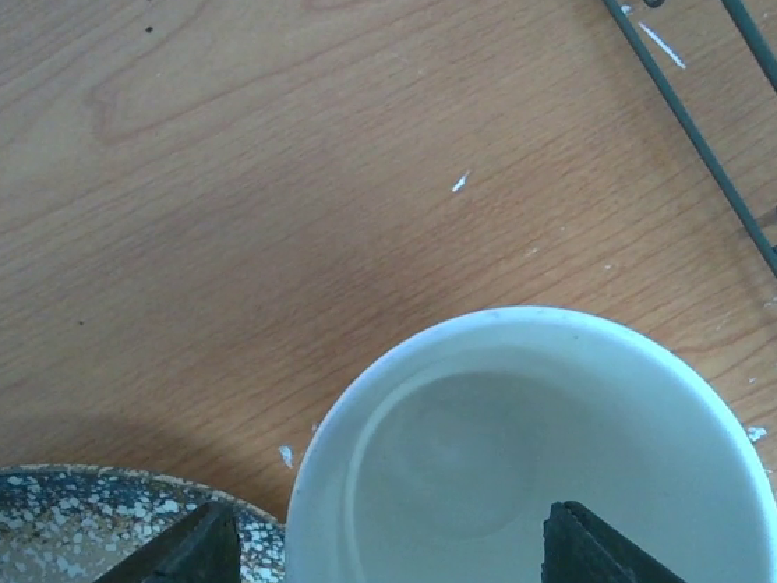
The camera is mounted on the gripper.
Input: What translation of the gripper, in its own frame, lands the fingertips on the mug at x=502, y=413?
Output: right: 0.036 m, down: 0.027 m, forward: 0.081 m
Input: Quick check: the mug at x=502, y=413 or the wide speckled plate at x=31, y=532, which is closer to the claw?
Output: mug
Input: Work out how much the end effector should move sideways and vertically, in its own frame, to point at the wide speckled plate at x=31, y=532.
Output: left: 0.117 m, down: 0.060 m
